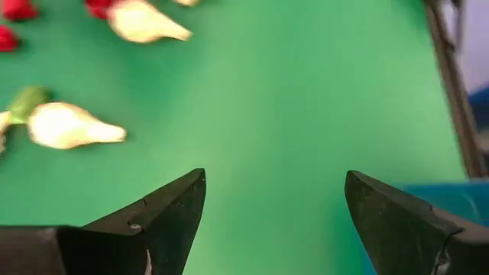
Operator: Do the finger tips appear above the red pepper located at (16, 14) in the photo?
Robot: No.
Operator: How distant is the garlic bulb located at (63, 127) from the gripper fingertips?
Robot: Around 19.4 cm.
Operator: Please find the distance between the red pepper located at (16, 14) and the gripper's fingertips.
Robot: Around 32.9 cm.
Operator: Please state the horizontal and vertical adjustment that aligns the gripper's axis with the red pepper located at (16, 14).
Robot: 25.2 cm left; 9.2 cm up.
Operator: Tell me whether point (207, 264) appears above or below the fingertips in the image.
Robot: Below.
